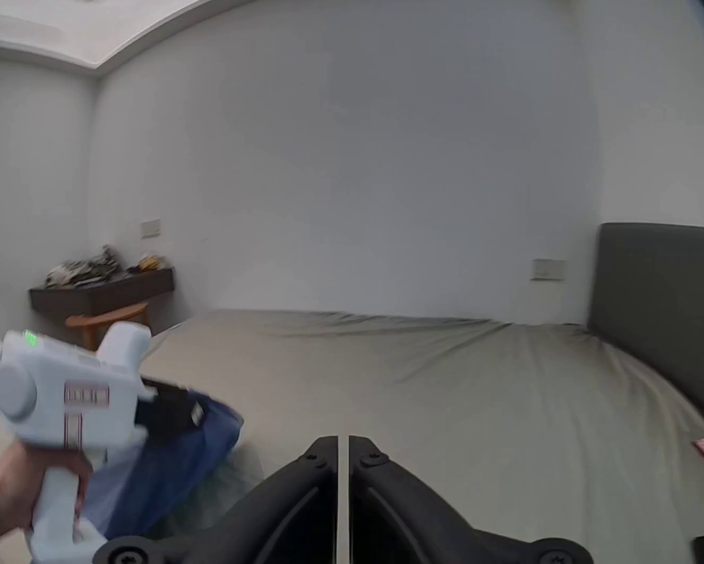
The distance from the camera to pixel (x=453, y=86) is 1.165m.
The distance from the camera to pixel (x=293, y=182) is 1.386m.
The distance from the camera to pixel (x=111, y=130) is 1.571m.
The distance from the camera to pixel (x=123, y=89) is 1.505m.
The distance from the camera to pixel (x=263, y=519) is 0.055m.
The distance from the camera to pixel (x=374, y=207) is 1.333m.
